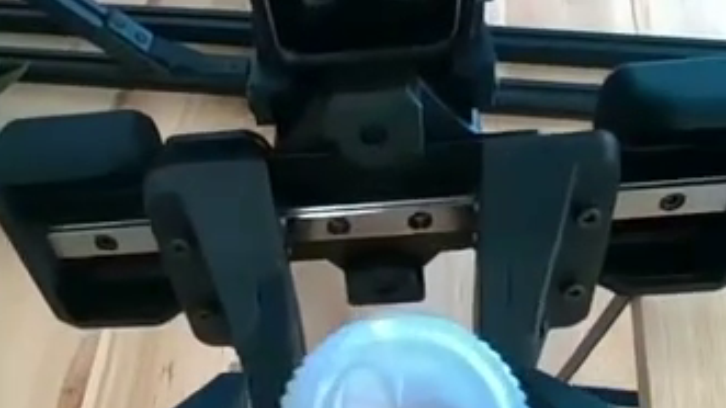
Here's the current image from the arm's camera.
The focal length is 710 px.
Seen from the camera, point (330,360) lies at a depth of 8.7 centimetres.
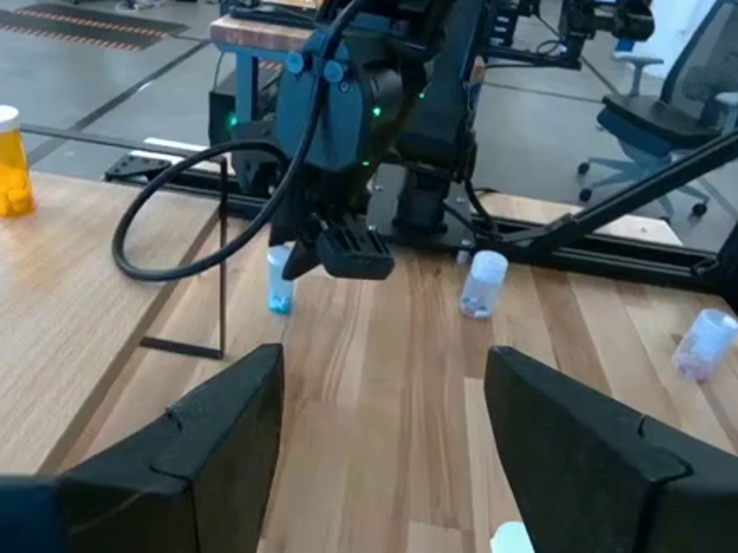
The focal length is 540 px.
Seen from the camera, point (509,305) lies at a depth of 57.3 centimetres.
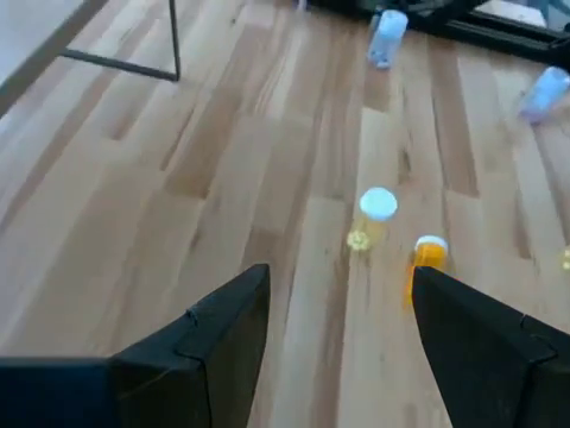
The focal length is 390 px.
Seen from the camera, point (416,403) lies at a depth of 26.9 centimetres.
